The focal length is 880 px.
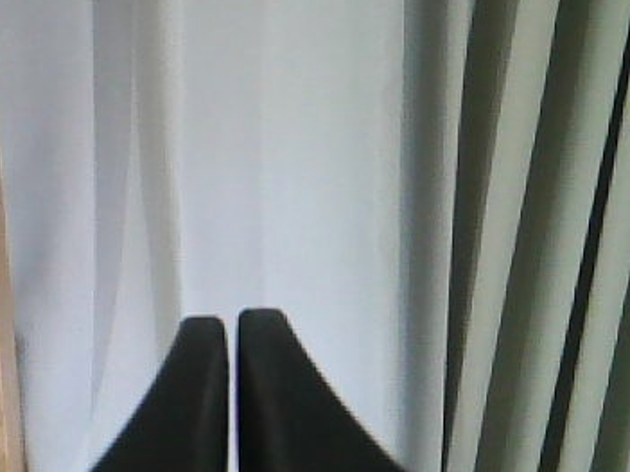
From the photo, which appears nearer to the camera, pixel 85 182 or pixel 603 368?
pixel 85 182

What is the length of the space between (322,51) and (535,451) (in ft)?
2.061

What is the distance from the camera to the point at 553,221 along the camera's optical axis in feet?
3.523

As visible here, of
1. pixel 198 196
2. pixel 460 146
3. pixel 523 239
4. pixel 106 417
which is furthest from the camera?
pixel 523 239

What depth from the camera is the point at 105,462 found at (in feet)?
0.269

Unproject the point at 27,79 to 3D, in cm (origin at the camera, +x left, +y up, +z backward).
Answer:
(28.1, 15.3, -84.6)

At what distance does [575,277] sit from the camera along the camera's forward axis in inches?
43.09

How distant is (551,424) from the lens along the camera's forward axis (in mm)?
1210

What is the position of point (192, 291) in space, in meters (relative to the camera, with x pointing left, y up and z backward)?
(0.119, -0.054, -0.870)

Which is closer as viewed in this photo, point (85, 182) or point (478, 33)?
point (85, 182)

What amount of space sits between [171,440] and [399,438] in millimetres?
1090

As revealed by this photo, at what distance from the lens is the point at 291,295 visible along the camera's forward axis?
937 millimetres

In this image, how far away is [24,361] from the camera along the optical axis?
91.0cm

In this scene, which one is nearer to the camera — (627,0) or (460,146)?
(627,0)

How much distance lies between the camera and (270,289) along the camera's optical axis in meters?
0.933

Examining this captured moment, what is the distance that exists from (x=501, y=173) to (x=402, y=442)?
371mm

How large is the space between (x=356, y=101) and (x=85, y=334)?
0.371m

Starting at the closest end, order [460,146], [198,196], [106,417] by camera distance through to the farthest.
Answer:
[198,196] → [106,417] → [460,146]

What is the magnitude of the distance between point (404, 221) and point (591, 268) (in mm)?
239

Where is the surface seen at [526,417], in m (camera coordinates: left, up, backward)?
(-0.262, -0.224, -1.183)

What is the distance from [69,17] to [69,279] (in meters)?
0.269

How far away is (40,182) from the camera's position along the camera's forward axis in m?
0.879

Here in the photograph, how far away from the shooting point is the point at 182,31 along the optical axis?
783mm
